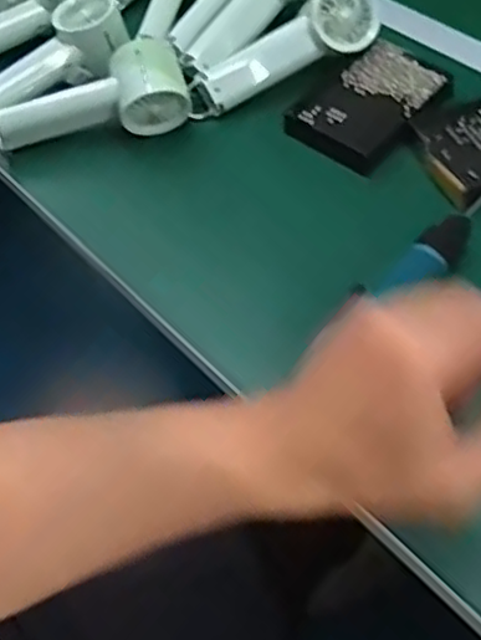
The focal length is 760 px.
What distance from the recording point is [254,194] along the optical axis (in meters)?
0.763

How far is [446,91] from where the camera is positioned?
66.9 cm

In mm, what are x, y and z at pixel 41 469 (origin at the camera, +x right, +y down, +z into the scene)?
(-102, 75, 398)

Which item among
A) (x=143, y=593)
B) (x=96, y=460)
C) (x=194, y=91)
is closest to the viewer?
(x=96, y=460)

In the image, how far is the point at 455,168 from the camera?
2.047ft

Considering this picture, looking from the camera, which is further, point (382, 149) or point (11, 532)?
point (382, 149)

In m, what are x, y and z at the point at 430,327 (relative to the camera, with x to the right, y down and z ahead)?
(0.087, 0.002, 0.355)

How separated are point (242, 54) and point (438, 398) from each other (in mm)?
445

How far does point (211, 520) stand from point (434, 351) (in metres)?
0.137

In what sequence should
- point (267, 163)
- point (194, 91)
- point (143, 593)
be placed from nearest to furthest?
point (143, 593)
point (194, 91)
point (267, 163)

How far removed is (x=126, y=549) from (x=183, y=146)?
0.423 meters

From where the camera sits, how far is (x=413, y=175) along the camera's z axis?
76.2 cm

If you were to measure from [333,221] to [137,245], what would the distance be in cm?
20.6

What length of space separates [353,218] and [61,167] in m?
0.303

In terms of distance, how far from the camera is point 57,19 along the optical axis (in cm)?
69.4

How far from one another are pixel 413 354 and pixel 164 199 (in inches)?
17.50

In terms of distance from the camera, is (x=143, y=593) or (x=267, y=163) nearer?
(x=143, y=593)

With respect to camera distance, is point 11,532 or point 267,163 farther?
point 267,163

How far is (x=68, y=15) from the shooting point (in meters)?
0.695

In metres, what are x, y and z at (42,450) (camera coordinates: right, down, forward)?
(-0.103, 0.066, 0.399)

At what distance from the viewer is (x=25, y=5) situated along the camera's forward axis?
2.393 feet

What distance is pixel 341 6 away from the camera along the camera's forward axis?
0.665 meters

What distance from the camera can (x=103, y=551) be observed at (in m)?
0.399
